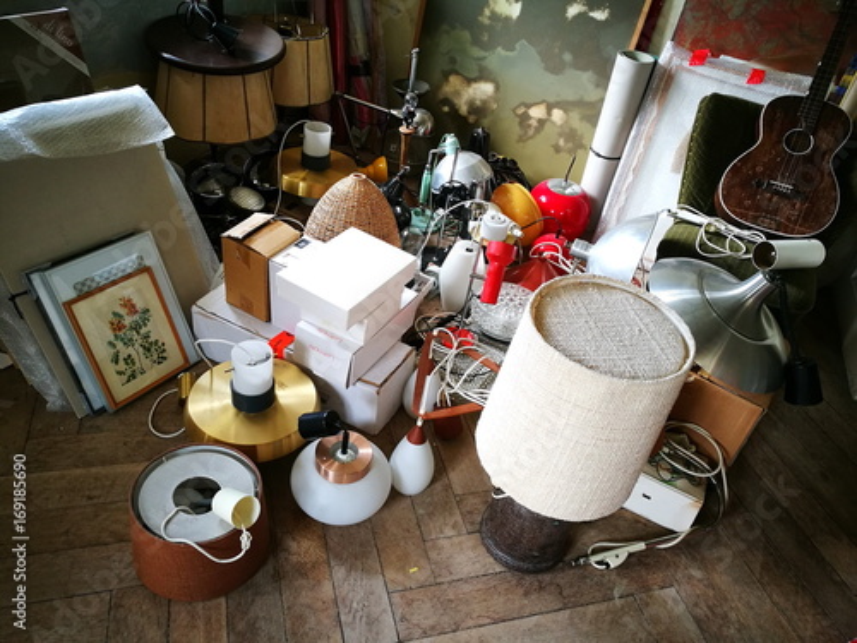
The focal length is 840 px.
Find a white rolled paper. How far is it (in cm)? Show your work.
Pixel: (616, 122)
Edge pixels: (593, 222), (638, 52)
Apparent size = √((638 − 593)² + (222 − 52)²) = 176 px
Actual size ≈ 59.3 cm
Depth = focal length × actual size / apparent size = 840 × 59.3 / 176 = 283.0 cm
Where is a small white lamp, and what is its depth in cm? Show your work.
Pixel: (338, 472)
Edge pixels: (309, 414), (362, 520)
Apparent size = √((362 − 309)² + (520 − 414)²) = 119 px
Actual size ≈ 27.0 cm
Depth = focal length × actual size / apparent size = 840 × 27.0 / 119 = 190.6 cm
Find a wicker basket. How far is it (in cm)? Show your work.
Pixel: (353, 211)
Edge pixels: (312, 210), (395, 216)
Apparent size = √((395 − 312)² + (216 − 210)²) = 83 px
Actual size ≈ 21.9 cm
Depth = focal length × actual size / apparent size = 840 × 21.9 / 83 = 221.6 cm
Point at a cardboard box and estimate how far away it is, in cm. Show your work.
Pixel: (347, 280)
Edge pixels: (278, 295), (415, 258)
Apparent size = √((415 − 278)² + (295 − 258)²) = 142 px
Actual size ≈ 32.5 cm
Depth = focal length × actual size / apparent size = 840 × 32.5 / 142 = 192.3 cm
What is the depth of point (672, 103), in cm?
278.2
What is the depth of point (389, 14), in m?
3.209
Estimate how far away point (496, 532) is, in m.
1.954
